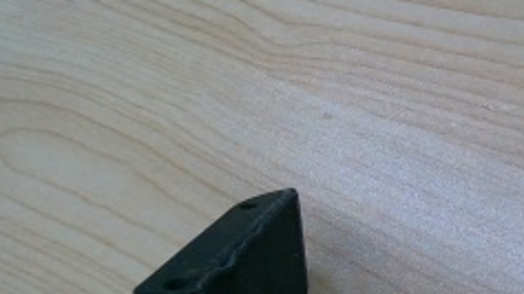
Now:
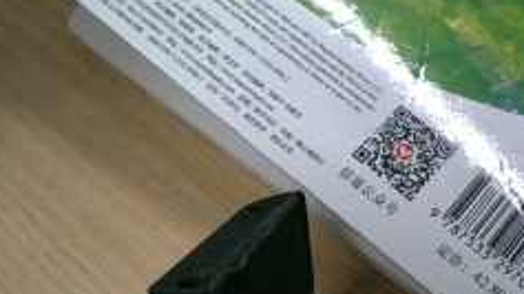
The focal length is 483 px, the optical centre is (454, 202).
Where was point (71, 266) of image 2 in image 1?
out of view
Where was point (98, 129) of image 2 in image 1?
out of view
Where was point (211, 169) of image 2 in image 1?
out of view
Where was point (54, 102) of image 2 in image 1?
out of view
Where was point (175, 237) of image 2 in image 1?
out of view
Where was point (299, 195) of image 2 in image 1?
on the gripper
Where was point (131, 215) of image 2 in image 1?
out of view
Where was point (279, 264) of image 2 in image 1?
on the gripper
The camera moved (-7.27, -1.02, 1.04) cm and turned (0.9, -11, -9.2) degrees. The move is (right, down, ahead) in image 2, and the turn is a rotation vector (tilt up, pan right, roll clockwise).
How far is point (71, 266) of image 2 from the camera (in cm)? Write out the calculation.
Same point in image 1: out of view, so can't triangulate
Depth ≈ 11.6 cm
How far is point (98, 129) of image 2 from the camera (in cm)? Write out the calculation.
Same point in image 1: out of view, so can't triangulate
Depth ≈ 13.7 cm
